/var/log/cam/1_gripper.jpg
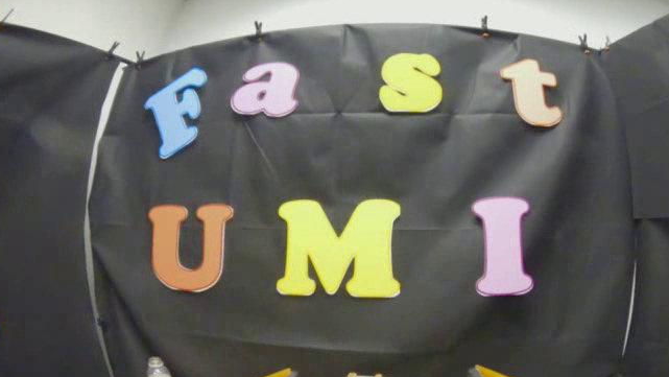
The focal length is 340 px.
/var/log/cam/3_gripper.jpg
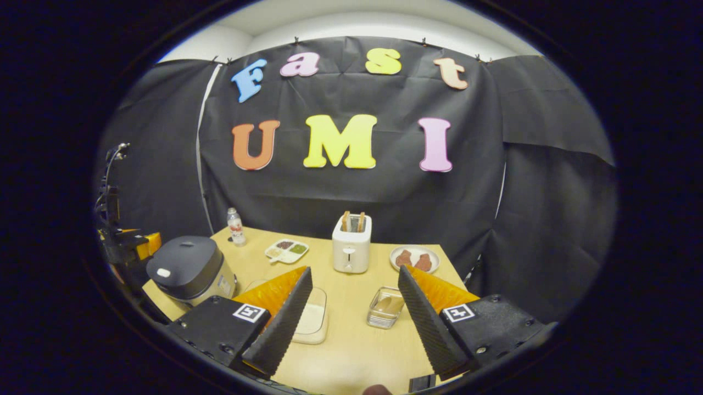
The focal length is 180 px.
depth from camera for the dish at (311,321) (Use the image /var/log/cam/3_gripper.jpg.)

About 34.2 centimetres

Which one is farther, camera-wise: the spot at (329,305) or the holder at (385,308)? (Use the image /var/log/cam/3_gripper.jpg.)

The spot at (329,305)

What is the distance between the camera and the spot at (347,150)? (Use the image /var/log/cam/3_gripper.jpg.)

About 84.7 centimetres

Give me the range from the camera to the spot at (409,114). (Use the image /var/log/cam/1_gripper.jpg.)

About 103.2 centimetres

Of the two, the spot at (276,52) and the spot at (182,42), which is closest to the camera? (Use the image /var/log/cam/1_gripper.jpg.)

The spot at (276,52)

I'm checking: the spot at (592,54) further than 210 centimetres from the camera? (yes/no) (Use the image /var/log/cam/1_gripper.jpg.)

No

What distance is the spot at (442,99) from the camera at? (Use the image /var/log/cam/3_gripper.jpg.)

About 72.1 centimetres

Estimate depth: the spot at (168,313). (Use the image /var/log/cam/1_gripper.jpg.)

About 93.8 centimetres

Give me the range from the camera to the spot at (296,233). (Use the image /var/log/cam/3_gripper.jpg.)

About 94.2 centimetres

